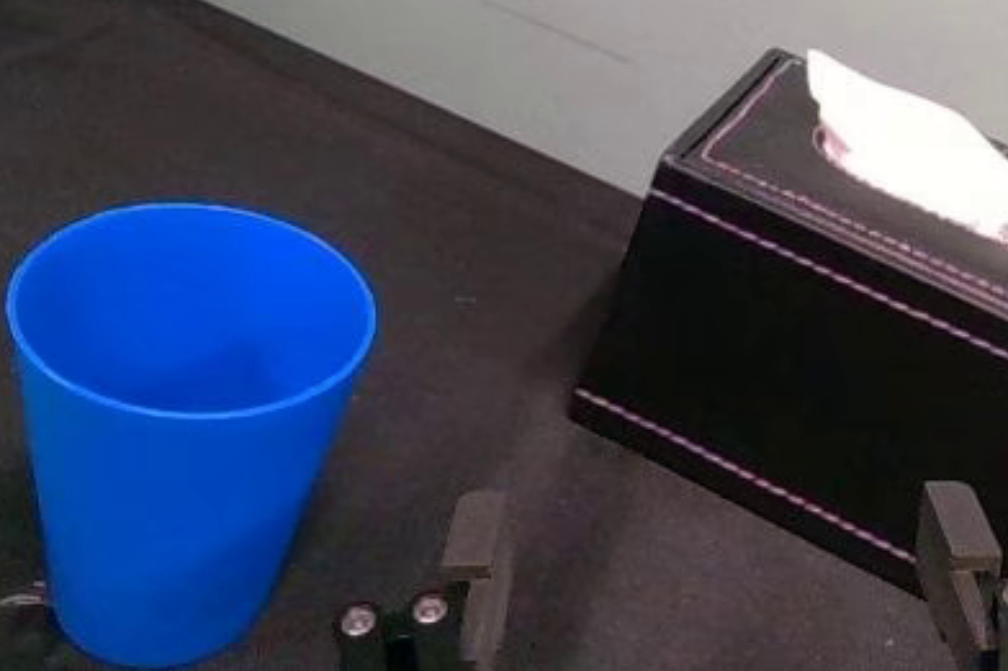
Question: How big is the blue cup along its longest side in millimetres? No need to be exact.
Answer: 95

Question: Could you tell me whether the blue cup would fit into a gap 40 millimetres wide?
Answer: no

